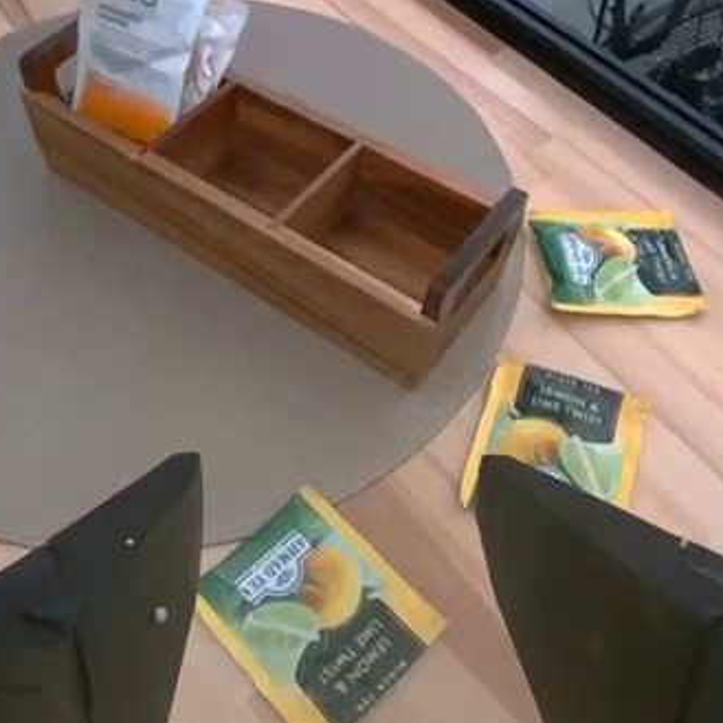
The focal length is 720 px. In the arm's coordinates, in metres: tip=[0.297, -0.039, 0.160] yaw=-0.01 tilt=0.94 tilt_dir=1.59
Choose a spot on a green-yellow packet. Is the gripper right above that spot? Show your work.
Green-yellow packet: pixel (310, 607)
Where the gripper would land: (332, 678)
Error right in the picture ≈ -0.007 m
Error up in the picture ≈ 0.025 m
Picture right, in the arm's axes = (cos(yaw), sin(yaw)) = (cos(-0.01), sin(-0.01)) = (1.000, -0.010)
Picture up, in the arm's axes = (-sin(yaw), cos(yaw)) = (0.010, 1.000)
Move = error right × picture right + error up × picture up = -0.007 × (1.000, -0.010) + 0.025 × (0.010, 1.000) = (-0.007, 0.025) m
New position = tip + move = (0.297, -0.039) + (-0.007, 0.025) = (0.290, -0.014) m
Distance to move = √((-0.007)² + 0.025²) = 0.026 m
Lined up (within 0.02 m)? 0.026 ≥ 0.02, so no
